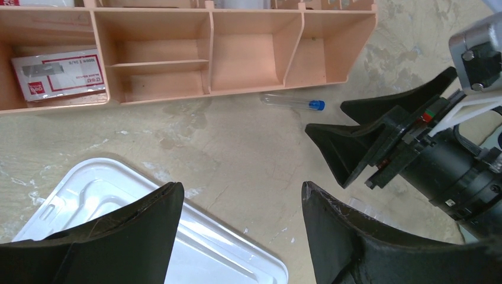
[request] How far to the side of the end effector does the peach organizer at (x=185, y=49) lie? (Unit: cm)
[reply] Around 6.3 cm to the left.
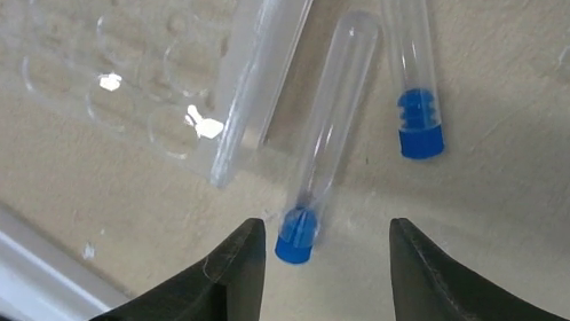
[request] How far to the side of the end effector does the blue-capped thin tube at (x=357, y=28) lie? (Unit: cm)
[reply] Around 0.9 cm to the right.
